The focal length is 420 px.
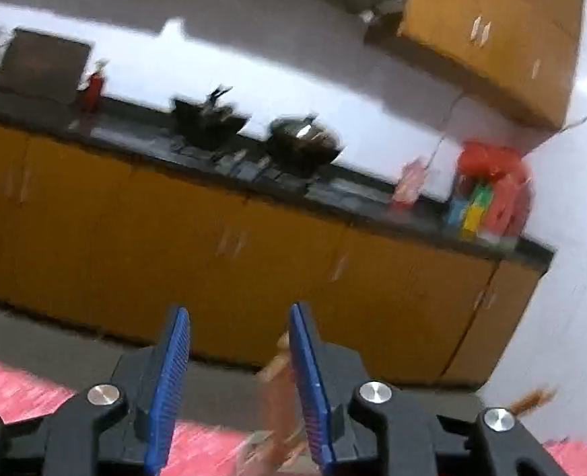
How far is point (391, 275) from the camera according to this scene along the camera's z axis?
1600mm

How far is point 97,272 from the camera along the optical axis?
4.336ft

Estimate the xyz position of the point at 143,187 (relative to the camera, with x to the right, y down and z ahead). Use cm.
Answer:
(-47.8, -16.1, 126.4)

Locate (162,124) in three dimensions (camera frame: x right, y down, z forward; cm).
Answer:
(-56.8, -50.0, 170.8)

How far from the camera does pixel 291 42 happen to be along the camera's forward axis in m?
1.76

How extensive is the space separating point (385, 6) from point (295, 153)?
780 mm

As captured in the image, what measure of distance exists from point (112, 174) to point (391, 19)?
131.2 centimetres

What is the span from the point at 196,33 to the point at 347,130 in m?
0.84

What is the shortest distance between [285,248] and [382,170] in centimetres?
86.2

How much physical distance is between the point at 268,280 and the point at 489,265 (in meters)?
1.00

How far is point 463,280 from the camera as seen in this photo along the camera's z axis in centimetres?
170.7

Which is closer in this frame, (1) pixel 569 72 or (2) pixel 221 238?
(2) pixel 221 238

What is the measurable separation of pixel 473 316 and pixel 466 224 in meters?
0.49

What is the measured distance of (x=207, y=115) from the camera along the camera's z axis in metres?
1.40

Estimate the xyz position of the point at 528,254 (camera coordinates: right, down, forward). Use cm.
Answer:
(122.7, 10.2, 191.9)

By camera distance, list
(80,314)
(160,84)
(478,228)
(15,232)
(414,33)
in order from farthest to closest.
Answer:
(478,228) → (160,84) → (414,33) → (80,314) → (15,232)

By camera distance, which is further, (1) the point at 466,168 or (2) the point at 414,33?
(1) the point at 466,168

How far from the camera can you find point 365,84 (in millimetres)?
1907

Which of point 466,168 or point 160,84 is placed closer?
point 160,84

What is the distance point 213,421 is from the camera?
1273 mm

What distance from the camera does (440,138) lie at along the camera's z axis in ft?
6.86

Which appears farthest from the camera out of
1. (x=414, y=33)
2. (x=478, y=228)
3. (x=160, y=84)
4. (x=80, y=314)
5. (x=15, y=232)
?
(x=478, y=228)

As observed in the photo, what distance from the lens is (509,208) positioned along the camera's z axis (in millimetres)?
1877
